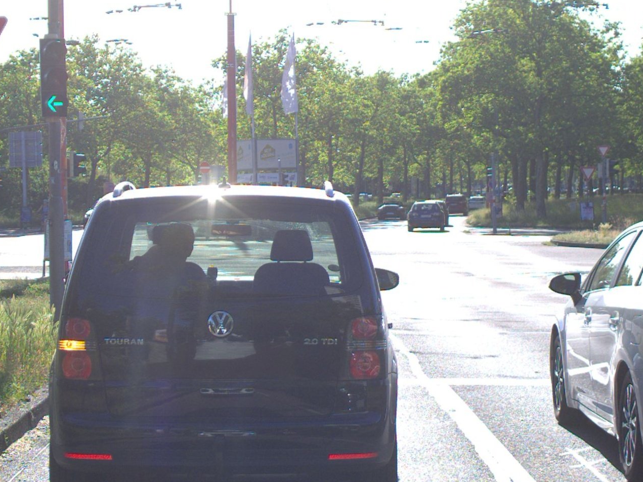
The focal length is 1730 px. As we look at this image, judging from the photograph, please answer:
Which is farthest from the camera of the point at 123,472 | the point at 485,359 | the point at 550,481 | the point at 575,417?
the point at 485,359

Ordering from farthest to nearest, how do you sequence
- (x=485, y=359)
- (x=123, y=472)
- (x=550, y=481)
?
(x=485, y=359)
(x=550, y=481)
(x=123, y=472)

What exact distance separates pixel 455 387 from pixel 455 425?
106 inches

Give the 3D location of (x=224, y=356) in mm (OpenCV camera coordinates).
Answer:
(-449, 533, 8056)

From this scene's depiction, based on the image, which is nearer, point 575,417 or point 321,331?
point 321,331

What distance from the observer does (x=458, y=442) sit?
11.2 m

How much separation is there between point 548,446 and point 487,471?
1283mm

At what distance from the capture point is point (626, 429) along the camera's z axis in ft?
33.1

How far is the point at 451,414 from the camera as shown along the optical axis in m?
12.8

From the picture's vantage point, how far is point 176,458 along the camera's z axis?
800 cm

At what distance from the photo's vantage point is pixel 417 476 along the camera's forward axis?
9949 mm

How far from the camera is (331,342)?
8.03m

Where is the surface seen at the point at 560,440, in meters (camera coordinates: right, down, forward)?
(1.55, 1.29, 11.31)

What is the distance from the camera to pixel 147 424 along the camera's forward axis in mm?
7998

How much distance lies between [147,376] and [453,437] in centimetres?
392

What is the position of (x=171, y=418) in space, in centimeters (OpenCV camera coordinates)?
(-69, 81, 799)

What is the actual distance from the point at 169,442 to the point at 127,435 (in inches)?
8.9

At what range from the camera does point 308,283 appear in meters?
8.14

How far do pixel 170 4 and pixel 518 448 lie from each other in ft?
75.0

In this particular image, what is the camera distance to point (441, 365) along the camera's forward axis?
16813mm

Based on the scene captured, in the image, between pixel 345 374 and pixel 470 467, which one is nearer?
pixel 345 374

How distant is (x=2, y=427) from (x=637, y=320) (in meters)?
4.05
